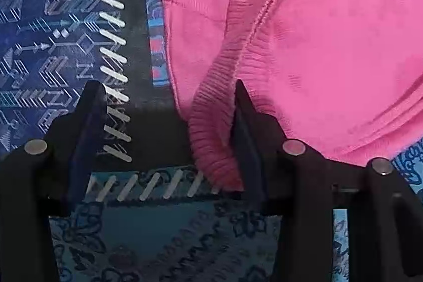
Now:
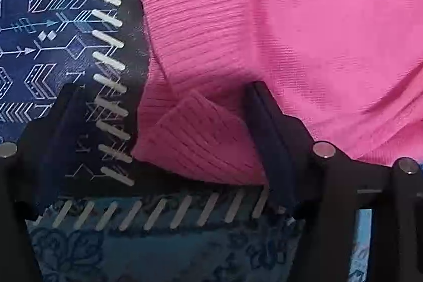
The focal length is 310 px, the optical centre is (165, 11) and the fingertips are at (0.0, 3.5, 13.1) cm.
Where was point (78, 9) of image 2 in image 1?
[88, 11]
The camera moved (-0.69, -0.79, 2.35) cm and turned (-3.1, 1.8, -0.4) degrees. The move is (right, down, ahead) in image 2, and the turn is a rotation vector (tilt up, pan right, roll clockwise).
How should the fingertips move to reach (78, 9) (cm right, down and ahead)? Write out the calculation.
Match in image 1: (88, 11)
Lens distortion: small
With the camera's turn undone = (88, 11) rotated by (3.1, -1.8, 0.4) degrees = (78, -6)
Shift in y = -6 - 9 = -15 px
Pixels from centre = -6 - 11 = -17 px
Depth = (focal length · move down - pixels from centre · move ahead) / shift = (310 · (-0.79) - (-17) · 2.35) / (-15) = (-244.9 - (-39.95)) / (-15) = -204.95 / (-15) = 13.7 cm
Right of the camera = (x - centre x) · depth / focal length = (78 - 165) · 13.7 / 310 = -3.8 cm
Down from the camera = (y - centre y) · depth / focal length = (9 - 11) · 13.7 / 310 = -0.1 cm
From the fingertips = (right, down, depth) - fingertips = (-3.8, -0.1, 13.7) - (0.0, 3.5, 13.1) = (-3.8, -3.6, 0.6) cm
Is that point where the fingertips would close? no
